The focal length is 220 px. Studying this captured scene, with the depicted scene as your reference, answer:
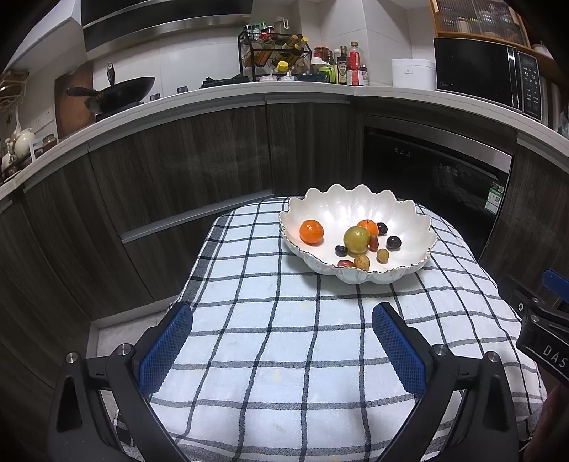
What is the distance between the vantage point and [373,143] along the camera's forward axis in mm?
736

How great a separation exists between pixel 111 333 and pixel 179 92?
1.060 meters

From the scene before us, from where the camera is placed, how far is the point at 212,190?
0.691m

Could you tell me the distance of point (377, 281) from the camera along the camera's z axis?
0.284 m

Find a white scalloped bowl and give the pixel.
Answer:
(409,217)

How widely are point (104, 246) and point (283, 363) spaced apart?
0.736 m

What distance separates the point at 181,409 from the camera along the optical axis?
0.172 metres

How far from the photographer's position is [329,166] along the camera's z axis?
0.832 meters

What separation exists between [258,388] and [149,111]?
67.8 centimetres

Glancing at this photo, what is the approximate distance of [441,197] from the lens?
550mm

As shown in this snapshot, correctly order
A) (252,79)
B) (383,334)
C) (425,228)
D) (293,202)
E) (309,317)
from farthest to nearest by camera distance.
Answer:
(252,79) → (293,202) → (425,228) → (309,317) → (383,334)

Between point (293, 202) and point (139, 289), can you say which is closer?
point (293, 202)

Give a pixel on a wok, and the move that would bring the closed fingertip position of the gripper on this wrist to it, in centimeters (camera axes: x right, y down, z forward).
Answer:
[124, 89], offset (-56.6, -59.0, 35.6)

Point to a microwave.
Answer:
(491,75)

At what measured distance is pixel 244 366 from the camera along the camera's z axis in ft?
0.738

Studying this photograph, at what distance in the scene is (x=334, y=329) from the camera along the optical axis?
0.263m

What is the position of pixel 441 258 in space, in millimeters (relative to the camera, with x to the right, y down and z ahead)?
(312, 31, 341)

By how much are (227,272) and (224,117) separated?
0.492m

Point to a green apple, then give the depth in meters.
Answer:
[356, 239], 0.350 meters

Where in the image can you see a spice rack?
[273, 53]

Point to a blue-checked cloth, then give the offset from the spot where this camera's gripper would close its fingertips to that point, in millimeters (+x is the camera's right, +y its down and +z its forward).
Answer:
(285,338), offset (6, 86, 128)

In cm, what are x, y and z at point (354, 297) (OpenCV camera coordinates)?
(10.9, 8.1, 30.5)

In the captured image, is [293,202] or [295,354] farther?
[293,202]
